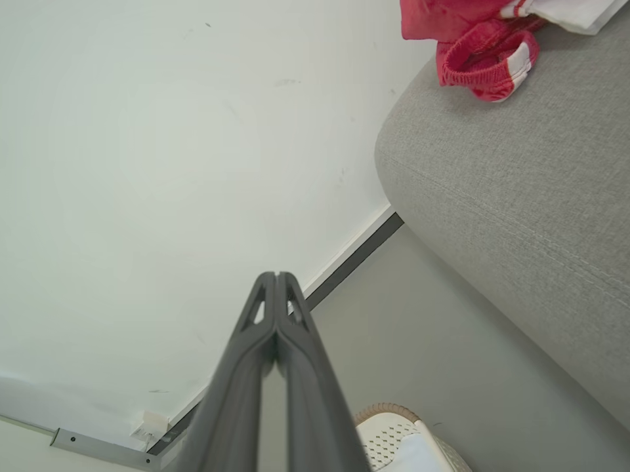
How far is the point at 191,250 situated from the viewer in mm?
732

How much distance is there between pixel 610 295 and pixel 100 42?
2.402ft

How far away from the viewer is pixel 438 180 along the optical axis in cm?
32.2

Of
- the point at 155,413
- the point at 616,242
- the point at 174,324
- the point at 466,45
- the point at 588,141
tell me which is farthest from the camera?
the point at 155,413

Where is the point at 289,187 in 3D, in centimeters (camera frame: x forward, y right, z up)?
(72.2, -5.8, 10.7)

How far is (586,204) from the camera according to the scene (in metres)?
0.198

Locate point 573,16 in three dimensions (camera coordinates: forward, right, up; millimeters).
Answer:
(222, 168, 142)

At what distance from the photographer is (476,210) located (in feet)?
0.905

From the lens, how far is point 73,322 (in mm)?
744

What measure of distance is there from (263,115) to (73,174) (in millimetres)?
401

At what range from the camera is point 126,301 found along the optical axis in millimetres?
753

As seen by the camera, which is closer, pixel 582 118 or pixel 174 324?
pixel 582 118

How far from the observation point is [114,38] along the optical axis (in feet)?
1.740

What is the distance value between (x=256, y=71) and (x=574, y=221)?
1.860ft

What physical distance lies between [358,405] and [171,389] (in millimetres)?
630

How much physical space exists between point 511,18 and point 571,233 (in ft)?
0.568

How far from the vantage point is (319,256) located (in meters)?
0.824

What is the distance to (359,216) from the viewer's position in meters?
0.800

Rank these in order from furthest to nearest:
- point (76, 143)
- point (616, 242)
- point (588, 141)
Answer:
point (76, 143) → point (588, 141) → point (616, 242)

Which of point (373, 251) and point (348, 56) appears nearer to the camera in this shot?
point (348, 56)

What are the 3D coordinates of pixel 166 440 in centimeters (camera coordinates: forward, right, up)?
(97.0, -49.8, -68.8)

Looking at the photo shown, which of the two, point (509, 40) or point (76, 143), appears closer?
point (509, 40)

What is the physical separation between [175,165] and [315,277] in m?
0.436
